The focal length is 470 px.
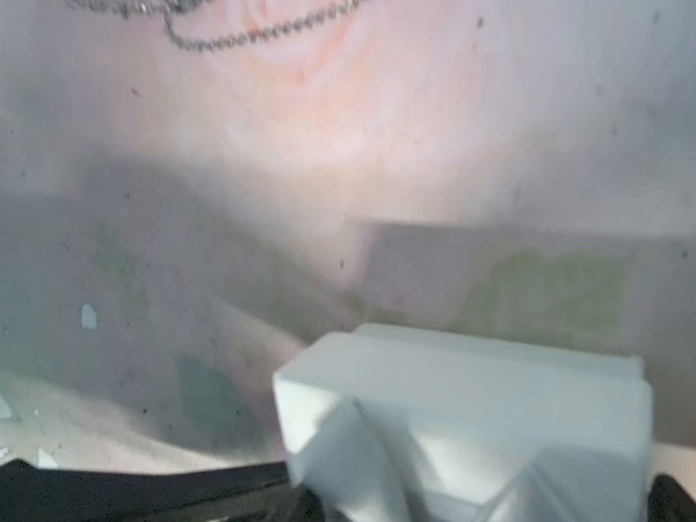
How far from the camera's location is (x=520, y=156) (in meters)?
0.098

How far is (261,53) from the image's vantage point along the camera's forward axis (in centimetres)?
13.1

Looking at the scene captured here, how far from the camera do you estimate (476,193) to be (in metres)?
0.106

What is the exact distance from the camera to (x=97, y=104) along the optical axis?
6.83 inches

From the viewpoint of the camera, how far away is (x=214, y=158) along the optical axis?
0.151 metres

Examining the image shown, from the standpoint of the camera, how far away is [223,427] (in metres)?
0.186

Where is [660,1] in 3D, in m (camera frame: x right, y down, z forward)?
(0.058, -0.045, 0.074)

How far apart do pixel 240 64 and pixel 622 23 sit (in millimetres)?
98

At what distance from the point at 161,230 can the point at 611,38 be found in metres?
0.146

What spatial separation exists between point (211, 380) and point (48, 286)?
0.272 feet

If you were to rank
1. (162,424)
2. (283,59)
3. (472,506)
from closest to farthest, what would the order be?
(472,506) → (283,59) → (162,424)

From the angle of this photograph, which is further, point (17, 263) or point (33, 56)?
point (17, 263)

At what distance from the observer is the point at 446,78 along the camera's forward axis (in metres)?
0.103

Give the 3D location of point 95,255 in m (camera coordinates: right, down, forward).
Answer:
(-0.085, -0.003, 0.198)

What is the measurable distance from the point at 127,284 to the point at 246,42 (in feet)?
0.320

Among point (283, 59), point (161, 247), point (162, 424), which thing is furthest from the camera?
point (162, 424)

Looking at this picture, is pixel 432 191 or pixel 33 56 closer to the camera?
pixel 432 191

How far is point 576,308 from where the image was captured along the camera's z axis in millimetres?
99

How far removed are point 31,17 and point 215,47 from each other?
3.04 inches

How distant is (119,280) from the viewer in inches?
7.63

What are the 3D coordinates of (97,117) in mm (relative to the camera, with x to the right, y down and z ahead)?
(-76, -44, 175)

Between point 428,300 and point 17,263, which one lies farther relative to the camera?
point 17,263

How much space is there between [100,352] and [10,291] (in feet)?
0.174
